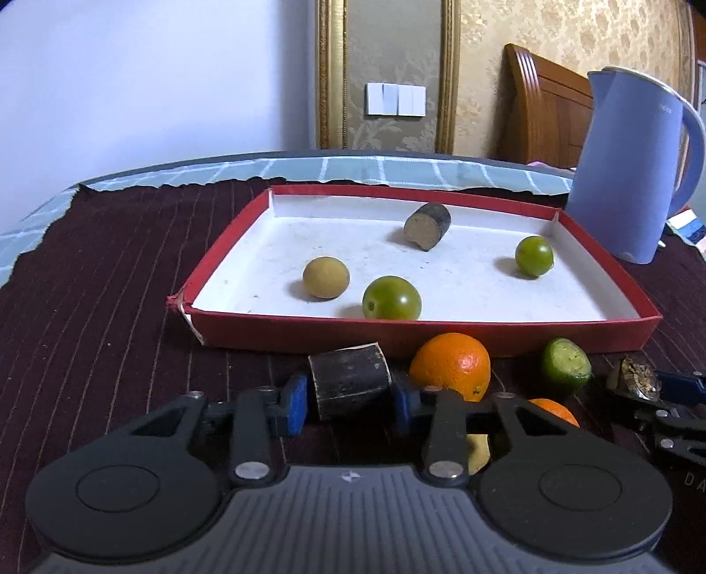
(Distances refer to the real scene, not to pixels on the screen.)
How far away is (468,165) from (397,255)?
1.126 feet

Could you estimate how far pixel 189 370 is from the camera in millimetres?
174

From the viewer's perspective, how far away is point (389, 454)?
136 millimetres

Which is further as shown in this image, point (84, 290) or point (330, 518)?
point (84, 290)

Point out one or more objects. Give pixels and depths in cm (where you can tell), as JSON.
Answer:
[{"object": "red tray", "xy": [424, 334], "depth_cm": 16.3}, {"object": "blue electric kettle", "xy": [636, 168]}, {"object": "yellowish round fruit", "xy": [325, 277], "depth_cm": 21.1}]

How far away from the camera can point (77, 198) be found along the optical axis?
16.50 inches

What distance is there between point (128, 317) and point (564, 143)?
129.5cm

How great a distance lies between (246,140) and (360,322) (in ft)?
2.73

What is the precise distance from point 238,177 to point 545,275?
429 millimetres

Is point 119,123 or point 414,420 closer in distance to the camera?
point 414,420

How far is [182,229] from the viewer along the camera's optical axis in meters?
0.32

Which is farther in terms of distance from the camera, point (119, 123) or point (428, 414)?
point (119, 123)

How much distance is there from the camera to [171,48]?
0.59 m

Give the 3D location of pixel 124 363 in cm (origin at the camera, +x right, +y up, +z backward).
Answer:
(-14.2, -4.4, -17.2)

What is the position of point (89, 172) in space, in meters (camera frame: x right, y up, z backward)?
(-0.750, 0.349, -0.690)

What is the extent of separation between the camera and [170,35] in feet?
1.86

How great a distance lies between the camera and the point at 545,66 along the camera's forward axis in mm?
795

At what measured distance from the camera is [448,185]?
1.468 feet
